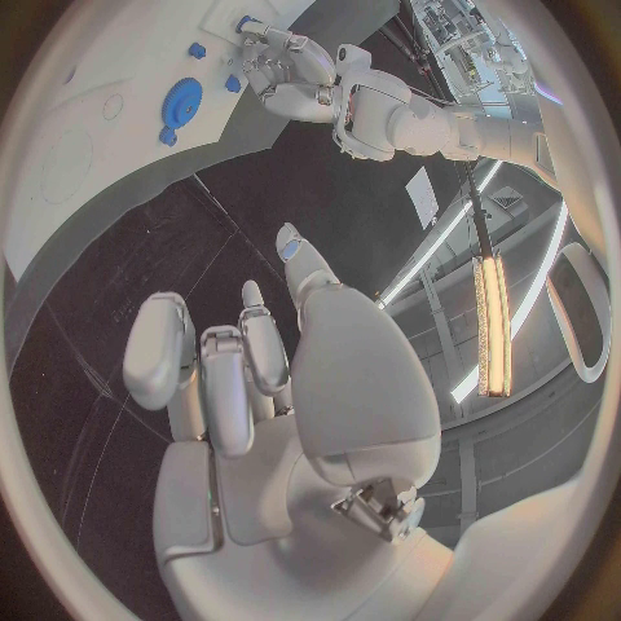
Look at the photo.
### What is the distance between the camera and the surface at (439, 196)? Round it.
~98 centimetres.

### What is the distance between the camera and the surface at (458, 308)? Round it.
~210 centimetres.

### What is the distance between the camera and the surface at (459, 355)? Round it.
~202 centimetres.

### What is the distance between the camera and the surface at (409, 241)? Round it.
~107 centimetres.

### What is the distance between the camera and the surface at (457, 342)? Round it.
~212 centimetres.

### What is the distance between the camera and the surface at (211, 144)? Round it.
~27 centimetres.

